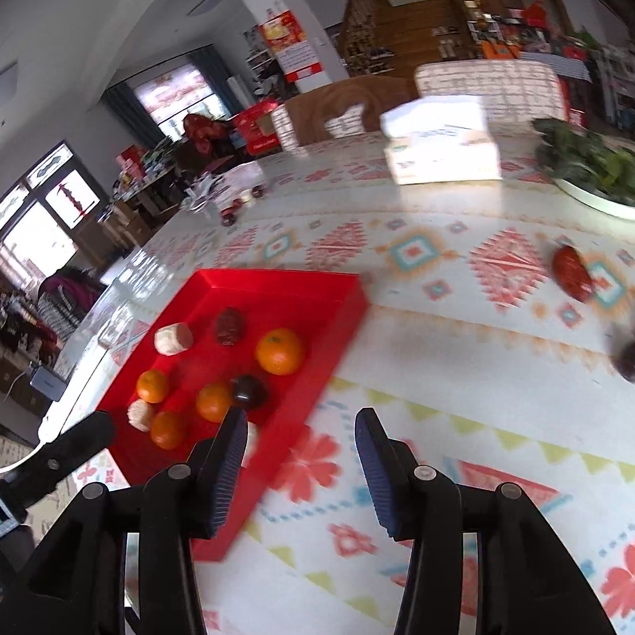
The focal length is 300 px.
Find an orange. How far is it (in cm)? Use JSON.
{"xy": [280, 353], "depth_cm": 21.9}
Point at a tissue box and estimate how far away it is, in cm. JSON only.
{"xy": [419, 158], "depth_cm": 29.6}
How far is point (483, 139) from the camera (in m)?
0.243
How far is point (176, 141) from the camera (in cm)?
308.3
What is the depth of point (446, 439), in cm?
15.5
